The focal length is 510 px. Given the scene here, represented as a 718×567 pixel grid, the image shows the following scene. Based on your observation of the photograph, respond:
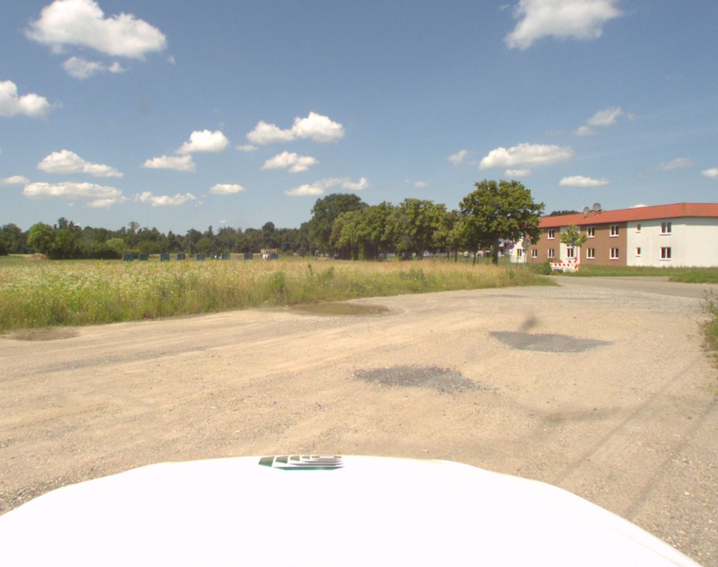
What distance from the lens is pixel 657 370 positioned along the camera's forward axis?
727 cm

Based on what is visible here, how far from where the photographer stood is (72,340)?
375 inches

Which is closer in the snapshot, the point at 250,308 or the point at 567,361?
the point at 567,361

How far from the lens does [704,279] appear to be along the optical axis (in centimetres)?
3204

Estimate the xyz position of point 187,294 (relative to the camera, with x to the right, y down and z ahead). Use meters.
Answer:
(-5.21, 0.33, 14.83)

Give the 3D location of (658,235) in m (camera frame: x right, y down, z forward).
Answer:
(33.13, -5.45, 62.38)

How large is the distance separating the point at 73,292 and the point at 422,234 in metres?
71.6

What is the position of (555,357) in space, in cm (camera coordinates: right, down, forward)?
(290, 109, 824)

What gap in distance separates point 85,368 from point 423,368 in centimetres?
486

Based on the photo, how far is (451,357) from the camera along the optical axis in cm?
812

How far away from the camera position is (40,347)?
868cm

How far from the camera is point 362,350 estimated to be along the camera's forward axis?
8538mm

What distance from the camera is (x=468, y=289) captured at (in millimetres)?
26185

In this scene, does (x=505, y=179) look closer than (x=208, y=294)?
No

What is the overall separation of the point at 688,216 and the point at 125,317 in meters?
61.2

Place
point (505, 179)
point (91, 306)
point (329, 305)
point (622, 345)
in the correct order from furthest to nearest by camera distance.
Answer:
point (505, 179), point (329, 305), point (91, 306), point (622, 345)

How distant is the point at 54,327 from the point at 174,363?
18.5ft

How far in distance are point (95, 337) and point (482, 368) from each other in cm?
750

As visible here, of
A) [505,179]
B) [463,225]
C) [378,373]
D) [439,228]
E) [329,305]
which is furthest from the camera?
[439,228]

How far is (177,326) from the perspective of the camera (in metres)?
11.6

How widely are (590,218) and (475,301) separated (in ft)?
205

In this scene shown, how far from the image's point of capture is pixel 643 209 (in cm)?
6807
